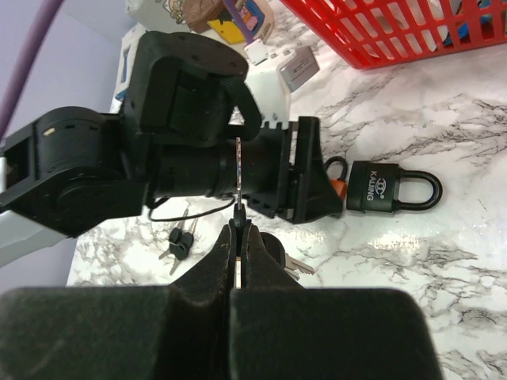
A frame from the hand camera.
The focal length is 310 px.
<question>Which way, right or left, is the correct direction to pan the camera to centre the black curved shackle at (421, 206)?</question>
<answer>Right.</answer>
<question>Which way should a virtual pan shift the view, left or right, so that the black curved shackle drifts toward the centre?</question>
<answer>Right.</answer>
